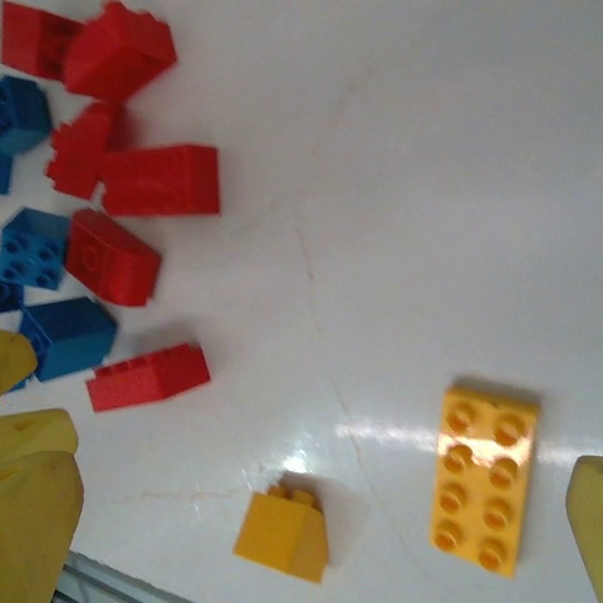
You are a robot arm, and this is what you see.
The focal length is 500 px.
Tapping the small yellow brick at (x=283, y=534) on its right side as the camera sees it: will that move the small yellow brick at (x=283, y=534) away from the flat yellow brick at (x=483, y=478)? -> yes
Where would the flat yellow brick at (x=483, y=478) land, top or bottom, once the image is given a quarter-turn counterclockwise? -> top
